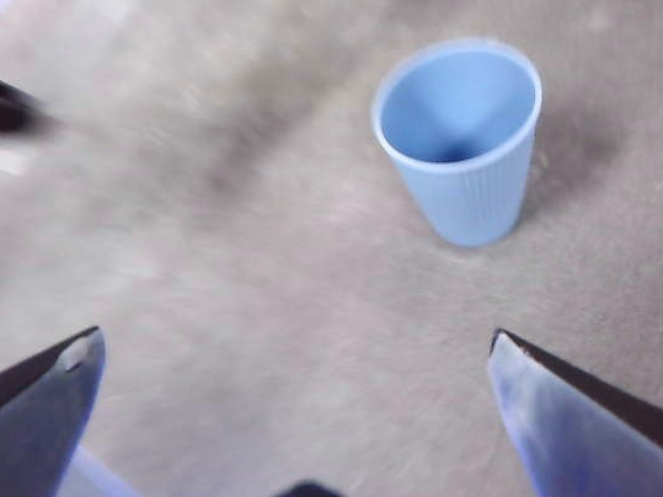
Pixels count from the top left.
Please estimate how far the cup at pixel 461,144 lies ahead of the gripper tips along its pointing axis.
9.0 in
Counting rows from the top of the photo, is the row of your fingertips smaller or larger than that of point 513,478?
smaller
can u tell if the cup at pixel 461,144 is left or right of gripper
right
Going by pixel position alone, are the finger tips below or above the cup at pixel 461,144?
below
